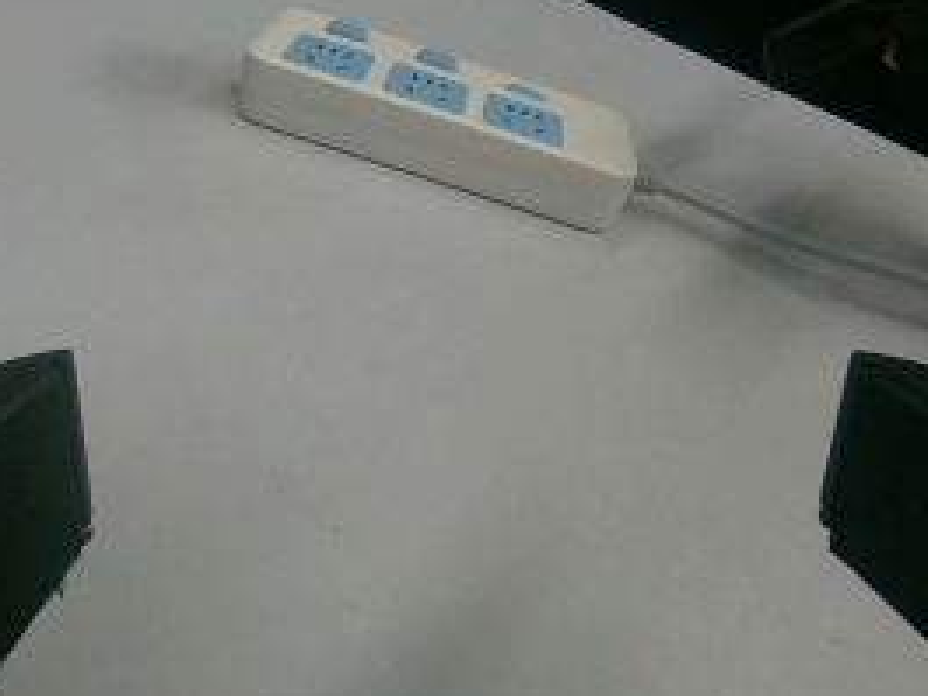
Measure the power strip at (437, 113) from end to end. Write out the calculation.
Actual span ≈ 16.2 cm
Opposite edges: (246, 52), (636, 178)
Apparent span = √((636 - 246)² + (178 - 52)²) = 410 px
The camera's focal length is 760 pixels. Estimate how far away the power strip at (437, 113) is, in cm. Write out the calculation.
Depth = focal length × actual span / apparent span = 760 × 16.2 / 410 = 30.0 cm
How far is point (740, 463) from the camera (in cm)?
23.6
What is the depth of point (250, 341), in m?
0.222
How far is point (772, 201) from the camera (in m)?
0.387
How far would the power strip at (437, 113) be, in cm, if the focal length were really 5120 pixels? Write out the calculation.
Depth = focal length × actual span / apparent span = 5120 × 16.2 / 410 = 202.3 cm
